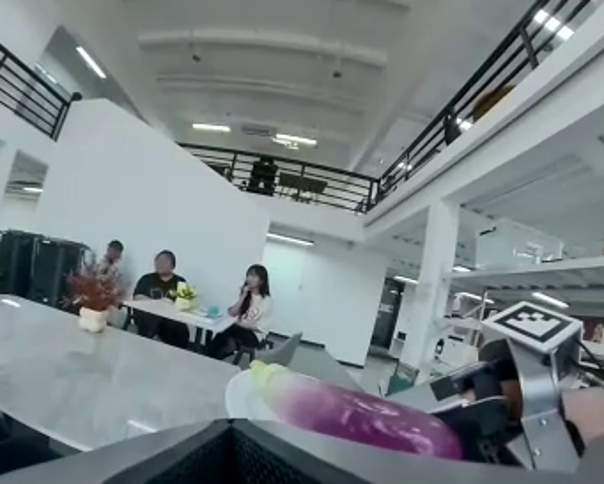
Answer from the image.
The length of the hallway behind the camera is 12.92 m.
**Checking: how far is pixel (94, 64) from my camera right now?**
4.3 m

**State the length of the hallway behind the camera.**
The hallway behind the camera is 12.92 m long.

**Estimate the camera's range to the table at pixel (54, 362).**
0.4 m

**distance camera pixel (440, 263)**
2.8 m

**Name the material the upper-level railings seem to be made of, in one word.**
Metal

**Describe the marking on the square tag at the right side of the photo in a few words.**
Black and white blocky marker pattern

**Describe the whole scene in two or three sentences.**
A large, bright indoor space with white walls has an upper level edged by black railings. Three people sit around a white table in the background, near some potted plants. In the foreground, a purple eggplant lies close to the camera beside a pale tabletop, with shelving off to the right.

